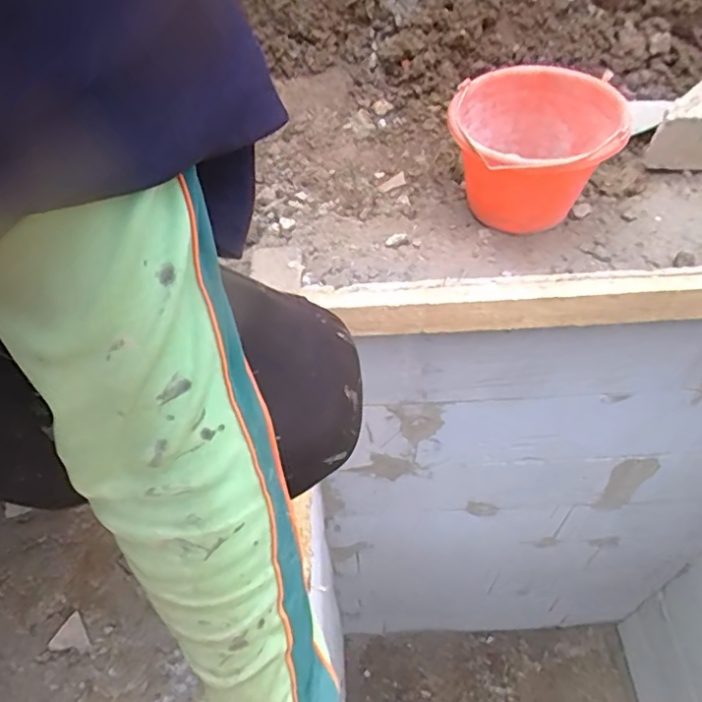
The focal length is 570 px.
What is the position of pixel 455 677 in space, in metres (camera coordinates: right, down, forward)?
(0.330, 1.035, 1.801)

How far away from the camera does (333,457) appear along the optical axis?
1.157 feet

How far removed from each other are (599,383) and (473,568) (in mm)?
737

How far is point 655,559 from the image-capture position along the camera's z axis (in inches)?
56.46

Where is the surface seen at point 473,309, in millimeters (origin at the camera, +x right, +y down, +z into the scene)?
(145, -49, 681)

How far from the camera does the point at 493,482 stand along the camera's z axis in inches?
43.44

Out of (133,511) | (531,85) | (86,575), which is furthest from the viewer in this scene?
(531,85)

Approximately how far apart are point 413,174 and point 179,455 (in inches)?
31.91

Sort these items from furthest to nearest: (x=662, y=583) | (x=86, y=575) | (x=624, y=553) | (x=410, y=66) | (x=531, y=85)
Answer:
(x=662, y=583) > (x=624, y=553) > (x=410, y=66) > (x=531, y=85) > (x=86, y=575)

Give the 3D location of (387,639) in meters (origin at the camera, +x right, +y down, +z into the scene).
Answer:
(0.119, 0.942, 1.853)

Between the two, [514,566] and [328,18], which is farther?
[514,566]

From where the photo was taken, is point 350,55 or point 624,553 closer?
point 350,55

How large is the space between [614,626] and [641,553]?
0.621 metres

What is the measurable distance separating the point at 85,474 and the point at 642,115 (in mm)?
1164

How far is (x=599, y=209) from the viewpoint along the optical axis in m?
0.920

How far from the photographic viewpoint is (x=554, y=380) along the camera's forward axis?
0.863m

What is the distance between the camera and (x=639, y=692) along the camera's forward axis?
5.615 feet

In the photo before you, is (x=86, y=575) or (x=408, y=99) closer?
(x=86, y=575)

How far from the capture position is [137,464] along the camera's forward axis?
257 millimetres

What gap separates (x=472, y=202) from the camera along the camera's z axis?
0.856 m

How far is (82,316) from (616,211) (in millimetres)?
901

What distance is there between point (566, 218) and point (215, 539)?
2.619 ft

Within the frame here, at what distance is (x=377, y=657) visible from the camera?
71.82 inches
